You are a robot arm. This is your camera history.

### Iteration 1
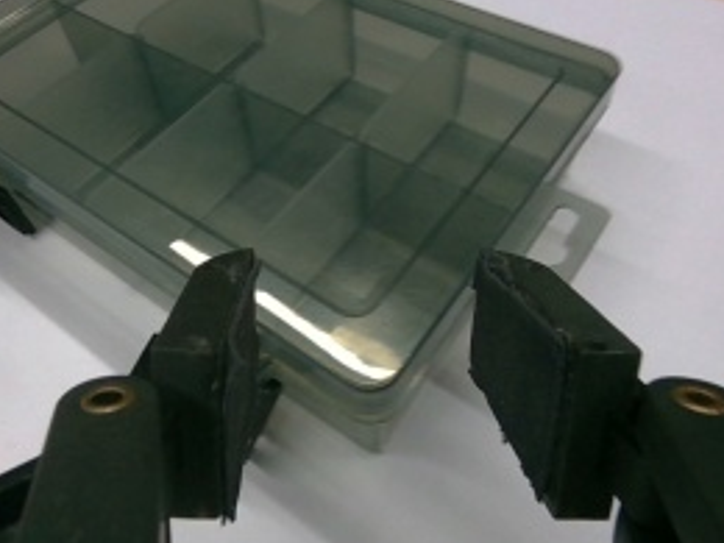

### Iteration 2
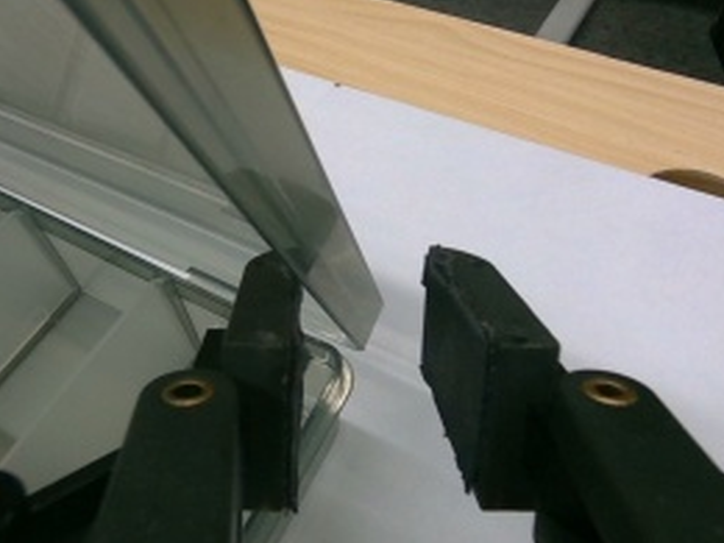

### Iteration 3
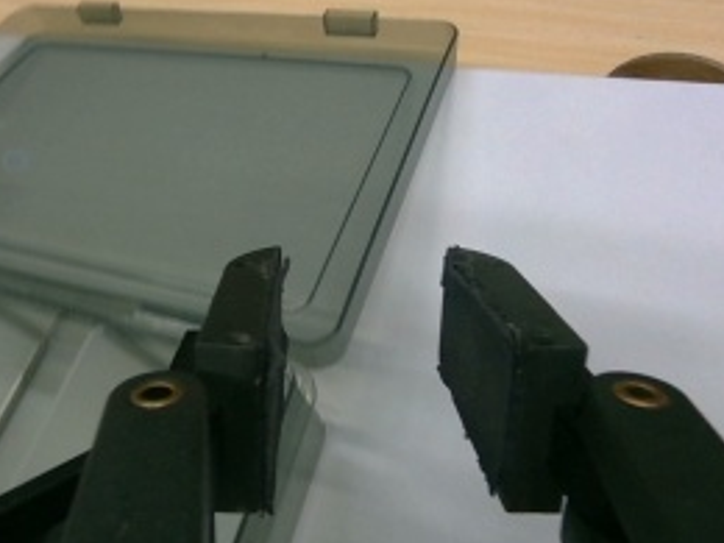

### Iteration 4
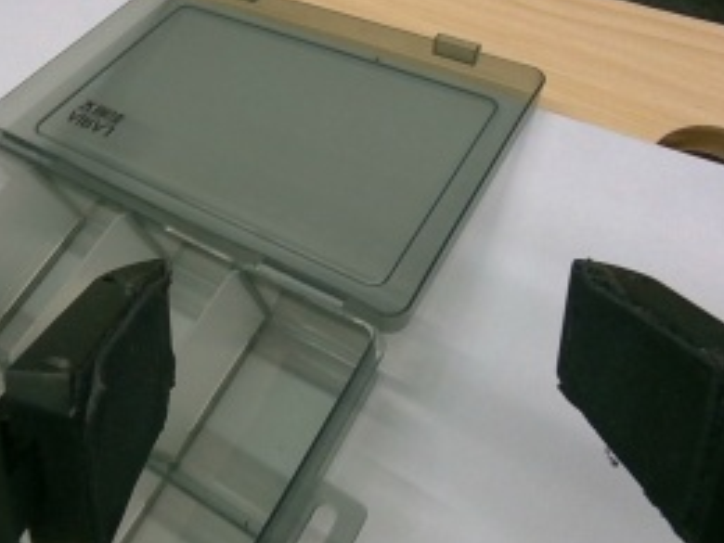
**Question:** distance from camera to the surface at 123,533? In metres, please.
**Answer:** 0.192m

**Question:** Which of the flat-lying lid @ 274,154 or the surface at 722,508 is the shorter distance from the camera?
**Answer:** the surface at 722,508

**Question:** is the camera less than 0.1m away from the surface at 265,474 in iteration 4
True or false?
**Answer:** false

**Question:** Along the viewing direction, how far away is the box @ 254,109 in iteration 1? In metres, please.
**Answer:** 0.193m

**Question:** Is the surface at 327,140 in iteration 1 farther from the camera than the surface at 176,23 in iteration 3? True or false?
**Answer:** false

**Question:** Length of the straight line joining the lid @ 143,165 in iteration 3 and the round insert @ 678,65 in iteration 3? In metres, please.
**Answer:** 0.200m

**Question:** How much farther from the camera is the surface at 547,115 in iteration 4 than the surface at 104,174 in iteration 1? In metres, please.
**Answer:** 0.095m

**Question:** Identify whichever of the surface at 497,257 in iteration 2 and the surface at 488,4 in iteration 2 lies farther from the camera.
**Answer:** the surface at 488,4 in iteration 2

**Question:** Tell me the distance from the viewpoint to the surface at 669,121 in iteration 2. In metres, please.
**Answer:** 0.272m

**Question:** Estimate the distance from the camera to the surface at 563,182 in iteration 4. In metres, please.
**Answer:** 0.239m

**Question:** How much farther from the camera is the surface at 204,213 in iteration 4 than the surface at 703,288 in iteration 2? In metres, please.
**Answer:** 0.050m

